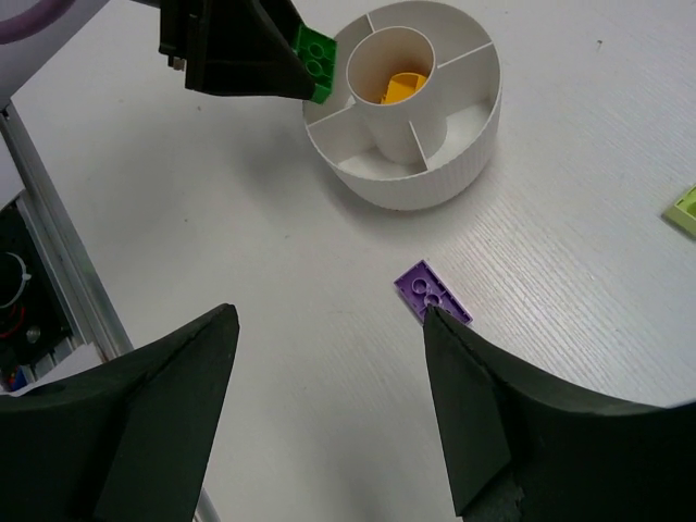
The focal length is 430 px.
> Compute the depth of pixel (675, 277) in camera coordinates. Reply in plain English.
I'd say 317 millimetres.
> Let me know whether pixel (37, 257) is farther from the camera than 320 millimetres. Return a boolean.
true
> If I drew a straight line from pixel (331, 409) to pixel (376, 446), how long would it be? Reply in plain English.
50 millimetres
